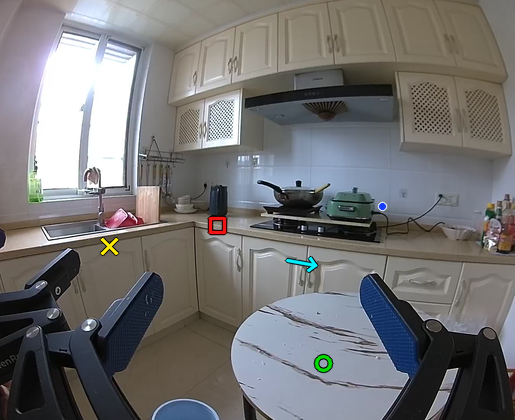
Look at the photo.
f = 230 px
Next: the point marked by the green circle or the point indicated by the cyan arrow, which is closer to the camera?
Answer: The point marked by the green circle
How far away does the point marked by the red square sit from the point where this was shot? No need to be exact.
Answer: Around 5 feet
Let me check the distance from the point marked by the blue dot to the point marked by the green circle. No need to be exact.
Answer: Around 4 feet
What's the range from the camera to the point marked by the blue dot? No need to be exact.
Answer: Around 5 feet
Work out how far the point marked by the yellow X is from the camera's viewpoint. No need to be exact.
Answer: Around 3 feet
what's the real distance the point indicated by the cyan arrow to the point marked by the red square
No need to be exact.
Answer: Around 2 feet
